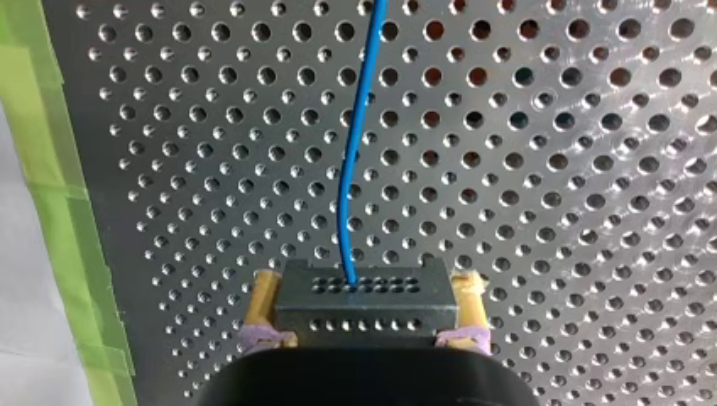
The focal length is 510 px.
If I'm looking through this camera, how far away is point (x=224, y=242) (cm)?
About 30.3 centimeters

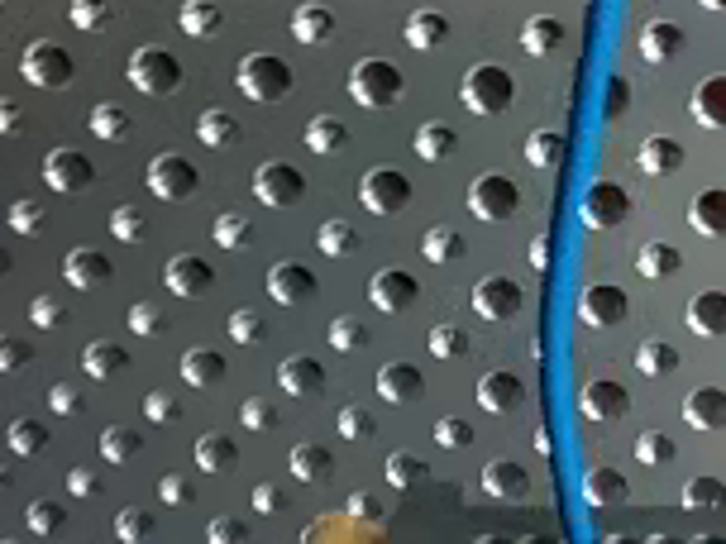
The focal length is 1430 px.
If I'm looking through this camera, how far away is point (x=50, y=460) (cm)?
About 30.9 centimeters

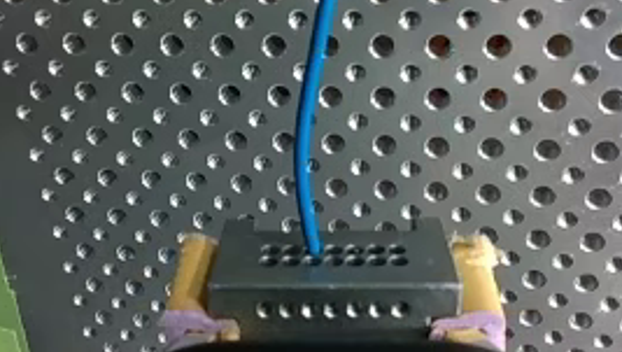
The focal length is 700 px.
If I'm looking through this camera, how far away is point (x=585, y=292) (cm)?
About 28.1 centimeters

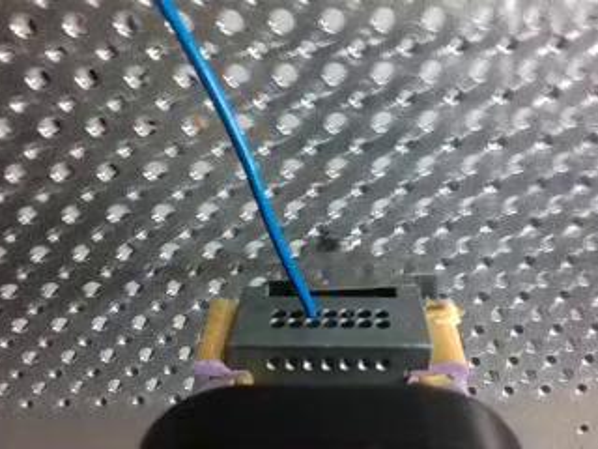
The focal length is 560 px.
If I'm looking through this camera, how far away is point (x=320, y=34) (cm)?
About 21.4 centimeters

